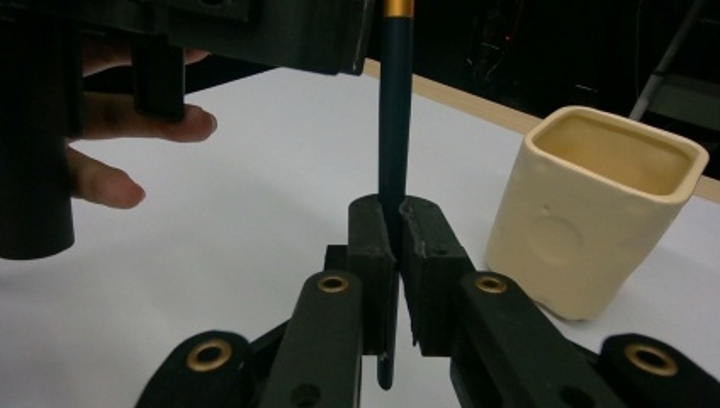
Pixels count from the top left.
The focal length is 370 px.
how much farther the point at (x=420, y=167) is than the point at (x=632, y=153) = 148 millimetres
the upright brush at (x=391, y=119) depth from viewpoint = 78 millimetres
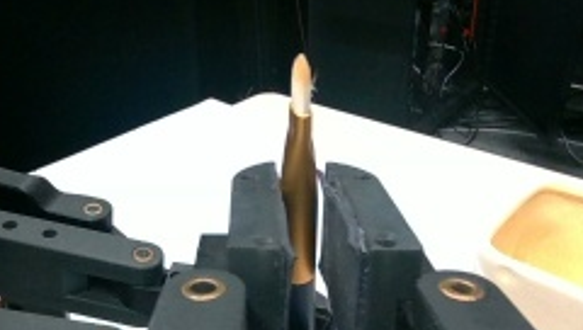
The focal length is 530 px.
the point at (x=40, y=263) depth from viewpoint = 119 millimetres
